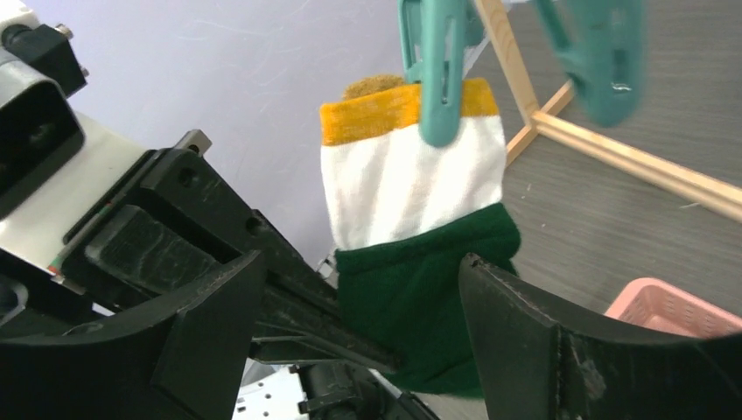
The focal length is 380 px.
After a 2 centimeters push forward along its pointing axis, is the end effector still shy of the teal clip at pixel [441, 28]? yes
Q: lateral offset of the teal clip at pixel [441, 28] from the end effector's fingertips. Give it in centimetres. Close to 2.6 centimeters to the right.
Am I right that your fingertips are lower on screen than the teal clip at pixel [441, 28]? Yes.
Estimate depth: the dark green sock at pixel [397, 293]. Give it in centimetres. Looks like 14.6 centimeters.
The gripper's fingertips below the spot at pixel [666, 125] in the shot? Yes.
